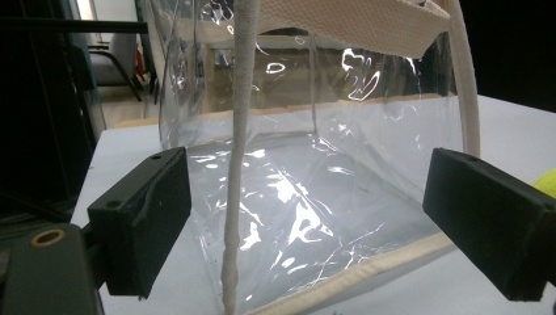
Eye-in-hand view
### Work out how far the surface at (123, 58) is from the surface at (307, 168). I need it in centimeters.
259.1

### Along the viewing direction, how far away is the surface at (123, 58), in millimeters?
2383

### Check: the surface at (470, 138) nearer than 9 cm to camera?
no

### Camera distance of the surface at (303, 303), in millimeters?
165

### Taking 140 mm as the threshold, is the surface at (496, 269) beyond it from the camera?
no

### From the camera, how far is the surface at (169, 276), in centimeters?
19.6

